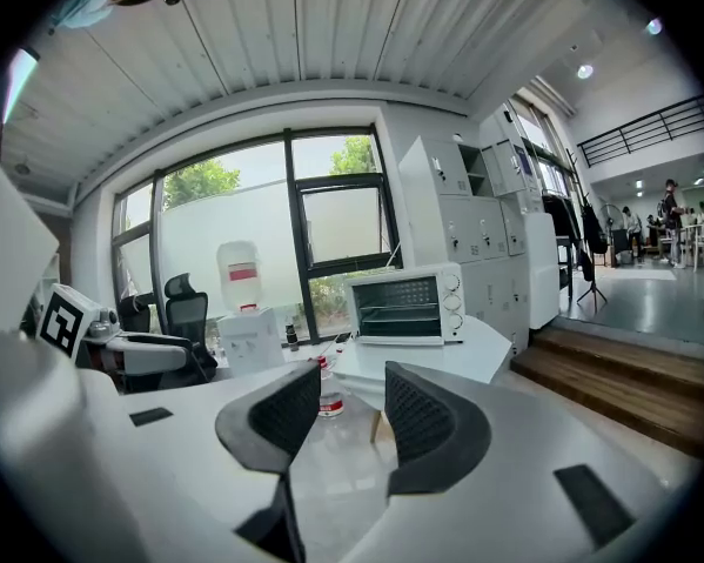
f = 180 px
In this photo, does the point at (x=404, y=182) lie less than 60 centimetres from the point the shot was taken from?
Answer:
No.
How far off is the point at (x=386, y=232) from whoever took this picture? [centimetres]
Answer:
Approximately 175.5 centimetres.
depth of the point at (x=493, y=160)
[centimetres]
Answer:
Approximately 96.8 centimetres.
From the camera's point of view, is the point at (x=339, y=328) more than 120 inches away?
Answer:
No.
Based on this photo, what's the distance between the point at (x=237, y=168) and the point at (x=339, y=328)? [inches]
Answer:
Approximately 77.5 inches.
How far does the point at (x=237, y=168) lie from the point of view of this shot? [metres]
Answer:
Approximately 1.456 metres.
